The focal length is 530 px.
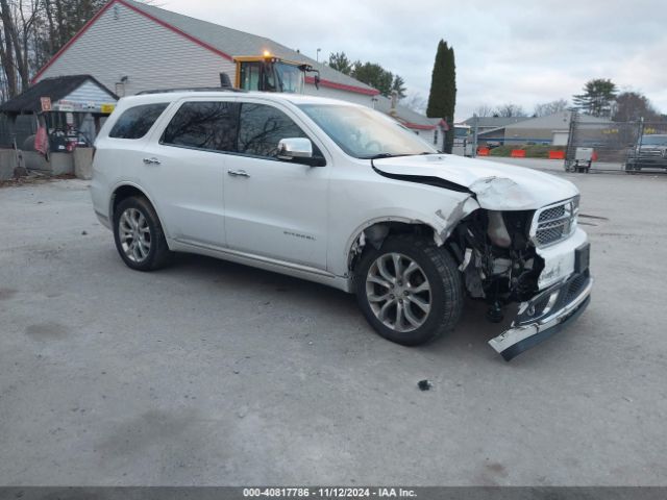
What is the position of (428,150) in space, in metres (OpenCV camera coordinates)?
(0.91, -0.95, 5.04)

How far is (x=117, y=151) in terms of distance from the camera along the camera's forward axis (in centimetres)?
566

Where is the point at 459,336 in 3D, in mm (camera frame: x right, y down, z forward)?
(1017, 705, 4258)

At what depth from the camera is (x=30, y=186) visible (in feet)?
44.7

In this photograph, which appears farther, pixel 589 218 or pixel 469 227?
pixel 589 218

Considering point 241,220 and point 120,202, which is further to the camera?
point 120,202

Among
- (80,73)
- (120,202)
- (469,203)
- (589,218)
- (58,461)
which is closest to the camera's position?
(58,461)

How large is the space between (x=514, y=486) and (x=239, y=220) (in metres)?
3.14

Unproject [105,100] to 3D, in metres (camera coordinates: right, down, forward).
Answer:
(-8.83, -5.80, 20.39)

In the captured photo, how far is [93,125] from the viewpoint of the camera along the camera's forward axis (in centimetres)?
2150

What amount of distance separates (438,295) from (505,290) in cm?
56

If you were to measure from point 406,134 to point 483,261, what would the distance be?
1981 mm

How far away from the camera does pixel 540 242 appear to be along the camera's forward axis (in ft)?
12.6

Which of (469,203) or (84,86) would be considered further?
(84,86)

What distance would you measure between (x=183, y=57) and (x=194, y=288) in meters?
20.4

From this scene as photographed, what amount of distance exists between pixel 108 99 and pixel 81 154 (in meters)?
5.75

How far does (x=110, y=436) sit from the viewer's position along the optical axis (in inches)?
111

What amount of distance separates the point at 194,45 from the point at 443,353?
2202 centimetres

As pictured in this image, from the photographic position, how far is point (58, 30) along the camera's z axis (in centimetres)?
3130

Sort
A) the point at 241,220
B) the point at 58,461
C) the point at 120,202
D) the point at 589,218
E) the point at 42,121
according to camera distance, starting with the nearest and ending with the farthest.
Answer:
the point at 58,461 → the point at 241,220 → the point at 120,202 → the point at 589,218 → the point at 42,121

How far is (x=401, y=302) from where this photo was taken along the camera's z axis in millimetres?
3973

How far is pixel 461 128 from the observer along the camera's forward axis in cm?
5516

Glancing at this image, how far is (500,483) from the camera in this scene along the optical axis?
8.43ft
